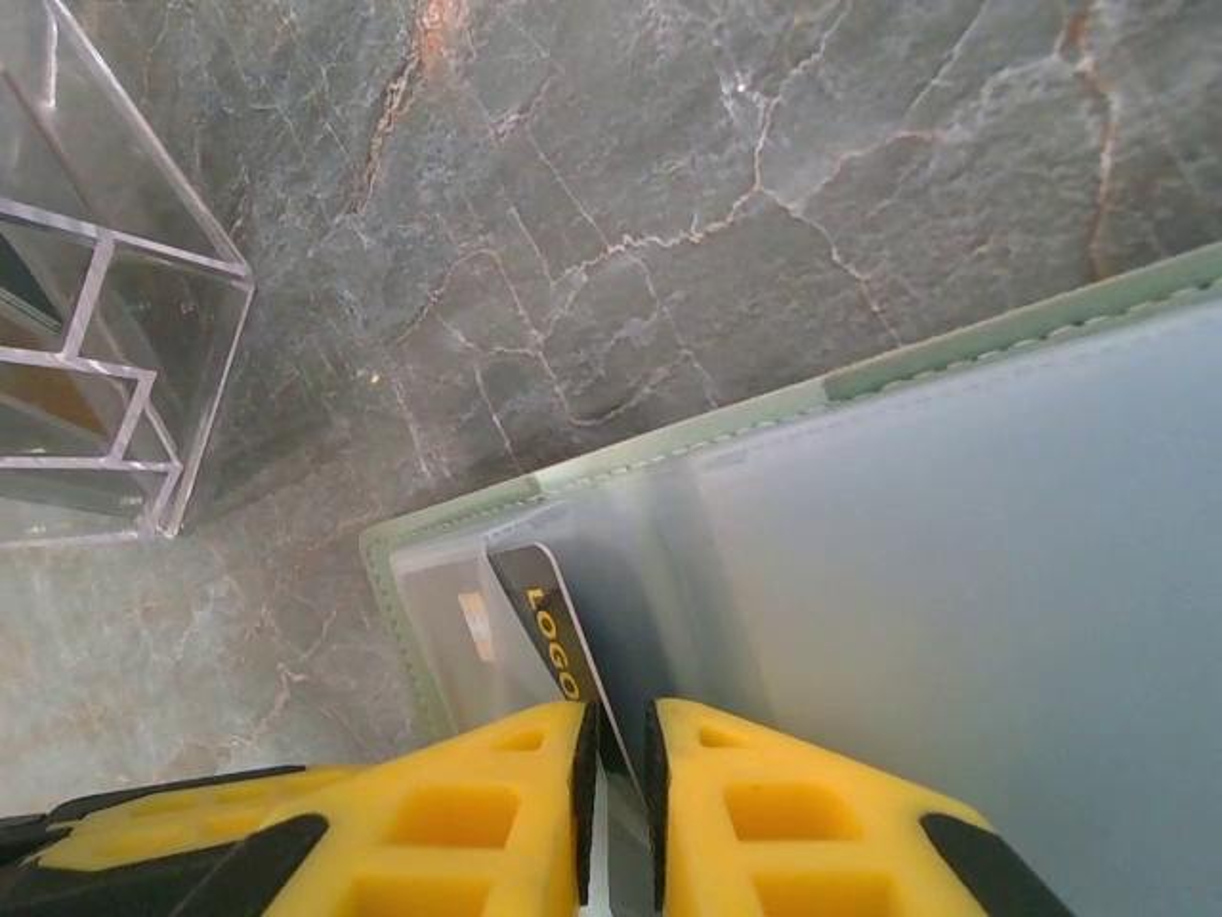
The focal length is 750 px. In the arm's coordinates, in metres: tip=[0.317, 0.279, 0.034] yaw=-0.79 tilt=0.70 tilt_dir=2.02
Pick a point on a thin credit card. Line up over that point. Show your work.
Thin credit card: at (527, 572)
Where the gripper would land: (698, 675)
Error right in the image ≈ -0.021 m
Error up in the image ≈ 0.014 m
Image right, in the arm's axes = (cos(yaw), sin(yaw)) = (cos(-0.79), sin(-0.79)) = (0.704, -0.710)
Image up, in the arm's axes = (-sin(yaw), cos(yaw)) = (0.710, 0.704)
Move = error right × image right + error up × image up = -0.021 × (0.704, -0.710) + 0.014 × (0.710, 0.704) = (-0.005, 0.025) m
Goal = tip + move = (0.317, 0.279) + (-0.005, 0.025) = (0.312, 0.304) m
Distance to move = √((-0.005)² + 0.025²) = 0.025 m
Lined up before moving (within 0.02 m)? 0.025 ≥ 0.02, so no
